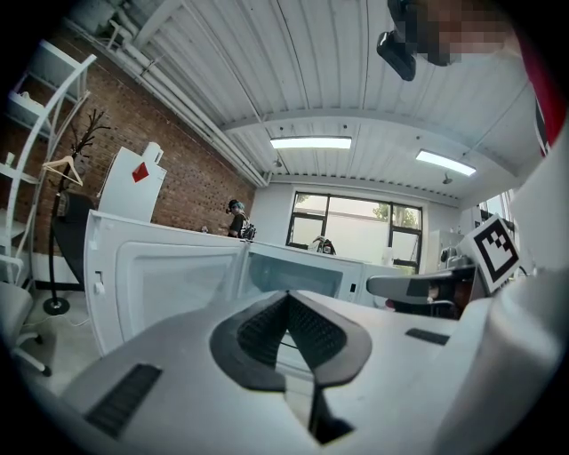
The range from the camera to the point at column 314, row 180 is ten feet.
In camera coordinates, the point at column 220, row 223 has a depth of eight feet.
The estimated depth of the point at column 316, row 219 from the camera is ten feet.
Measured in 3D, the distance from the point at column 348, row 271 to the point at column 220, row 223 is nine feet.
